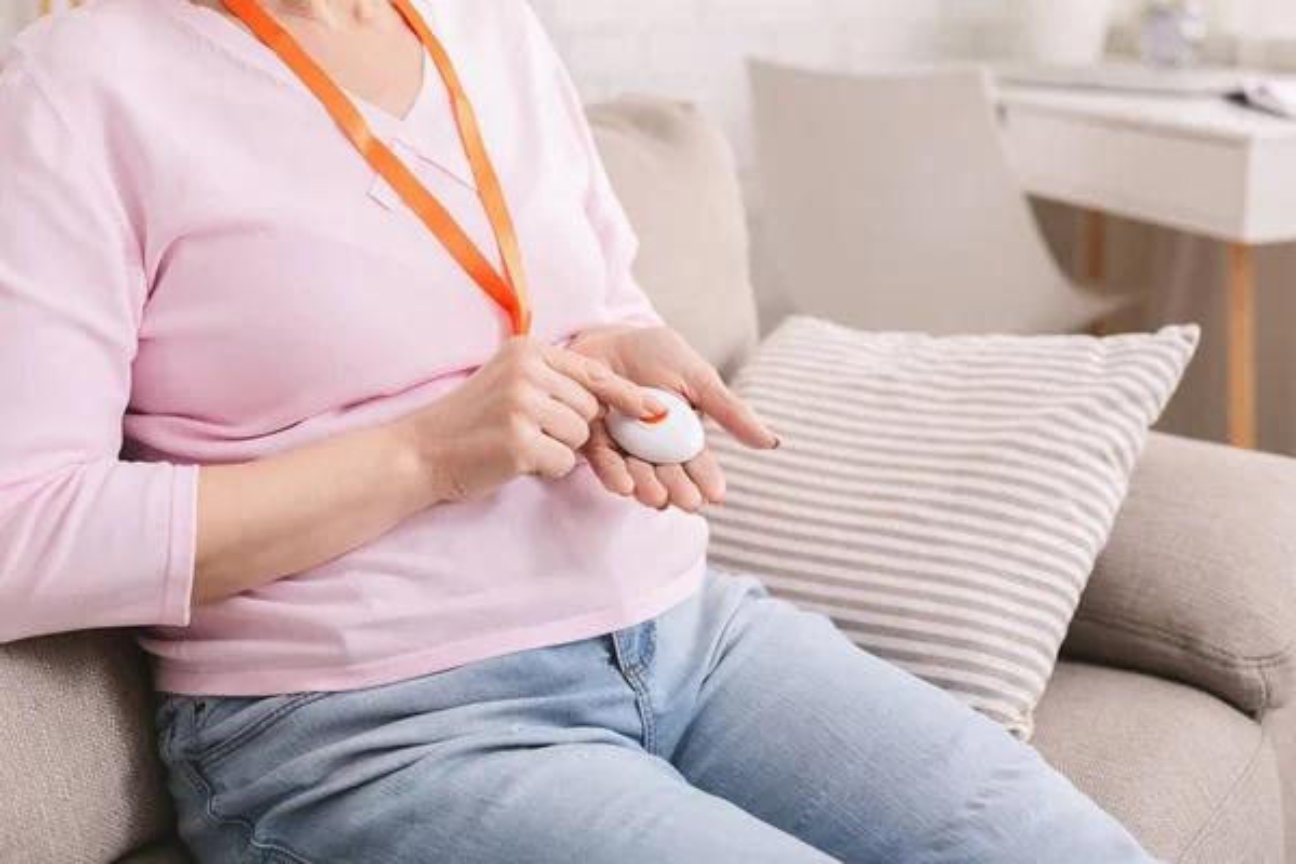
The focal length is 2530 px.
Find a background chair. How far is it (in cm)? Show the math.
Pixel: (906, 206)
Edge pixels: (754, 98), (1074, 331)
Size in pixels = √((1074 − 754)² + (331 − 98)²) = 396 px
Physical size ≈ 55.6 cm
Depth = focal length × physical size ÷ size in pixels = 2530 × 55.6 ÷ 396 = 355.2 cm
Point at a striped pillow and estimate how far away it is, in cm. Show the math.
Pixel: (942, 491)
Edge pixels: (713, 525), (1137, 456)
Size in pixels = √((1137 − 713)² + (525 − 456)²) = 430 px
Physical size ≈ 38.2 cm
Depth = focal length × physical size ÷ size in pixels = 2530 × 38.2 ÷ 430 = 224.8 cm
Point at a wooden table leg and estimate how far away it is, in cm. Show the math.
Pixel: (1240, 346)
Edge pixels: (1240, 245), (1243, 446)
Size in pixels = √((1243 − 1240)² + (446 − 245)²) = 201 px
Physical size ≈ 27.7 cm
Depth = focal length × physical size ÷ size in pixels = 2530 × 27.7 ÷ 201 = 348.7 cm
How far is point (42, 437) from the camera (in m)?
1.776
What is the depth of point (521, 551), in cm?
190.7
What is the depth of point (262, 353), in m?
1.870
